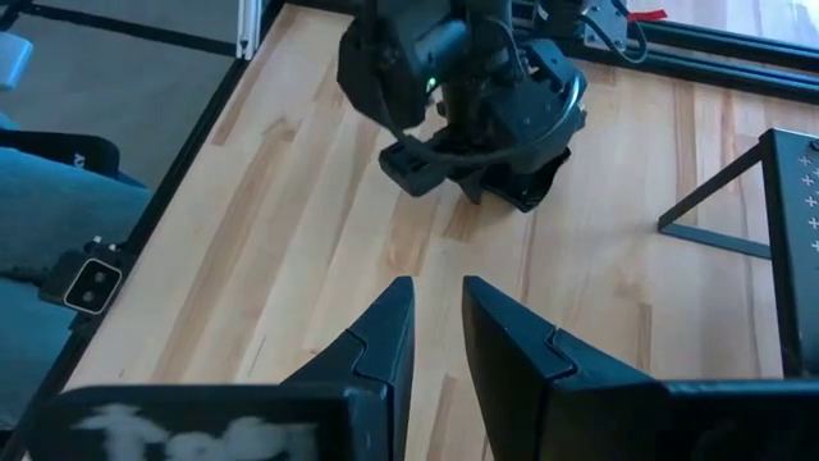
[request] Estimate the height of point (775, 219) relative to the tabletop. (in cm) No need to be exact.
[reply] It's 15 cm up.
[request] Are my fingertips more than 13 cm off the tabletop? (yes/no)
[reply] Yes.
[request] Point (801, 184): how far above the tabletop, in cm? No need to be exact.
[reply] It's 15 cm up.
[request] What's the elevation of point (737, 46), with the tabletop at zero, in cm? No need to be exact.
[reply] It's 2 cm up.
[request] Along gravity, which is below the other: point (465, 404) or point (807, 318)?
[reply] Point (465, 404) is lower.
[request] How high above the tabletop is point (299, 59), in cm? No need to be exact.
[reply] It's 0 cm up.
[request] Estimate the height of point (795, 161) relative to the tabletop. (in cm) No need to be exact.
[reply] Its height is 15 cm.
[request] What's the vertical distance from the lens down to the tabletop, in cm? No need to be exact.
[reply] The camera is at 39 cm.
